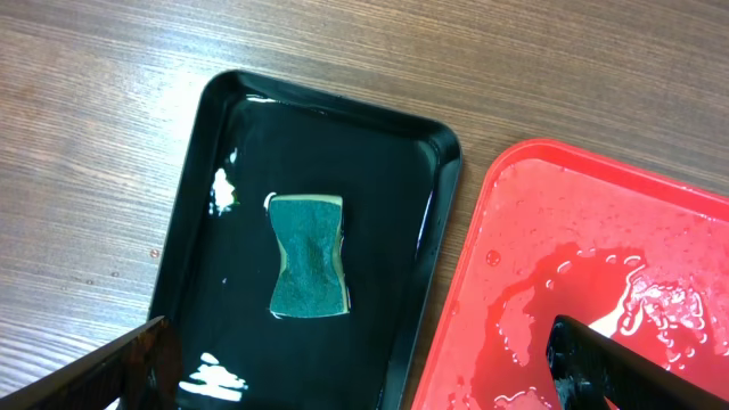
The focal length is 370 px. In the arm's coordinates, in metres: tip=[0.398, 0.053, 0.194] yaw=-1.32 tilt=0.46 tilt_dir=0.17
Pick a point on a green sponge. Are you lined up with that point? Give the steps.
Green sponge: at (310, 290)
Where the gripper would land: (354, 248)
Error right in the image ≈ -0.033 m
Error up in the image ≈ -0.028 m
Image right, in the arm's axes = (cos(yaw), sin(yaw)) = (cos(-1.32), sin(-1.32)) = (0.248, -0.969)
Image up, in the arm's axes = (-sin(yaw), cos(yaw)) = (0.969, 0.248)
Move = error right · image right + error up · image up = -0.033 · (0.248, -0.969) + (-0.028) · (0.969, 0.248) = (-0.035, 0.025) m
Goal = tip + move = (0.398, 0.053) + (-0.035, 0.025) = (0.363, 0.078) m
Length of the move = √((-0.035)² + 0.025²) = 0.043 m
Lined up (within 0.02 m)? 0.043 ≥ 0.02, so no
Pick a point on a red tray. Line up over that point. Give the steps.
Red tray: at (596, 246)
Where the gripper would land: (354, 248)
Error right in the image ≈ 0.202 m
Error up in the image ≈ 0.002 m
Image right, in the arm's axes = (cos(yaw), sin(yaw)) = (cos(-1.32), sin(-1.32)) = (0.248, -0.969)
Image up, in the arm's axes = (-sin(yaw), cos(yaw)) = (0.969, 0.248)
Move = error right · image right + error up · image up = 0.202 · (0.248, -0.969) + 0.002 · (0.969, 0.248) = (0.052, -0.195) m
Goal = tip + move = (0.398, 0.053) + (0.052, -0.195) = (0.450, -0.142) m
Length of the move = √(0.052² + (-0.195)²) = 0.202 m
Lined up to begin with (within 0.02 m)? 0.202 ≥ 0.02, so no
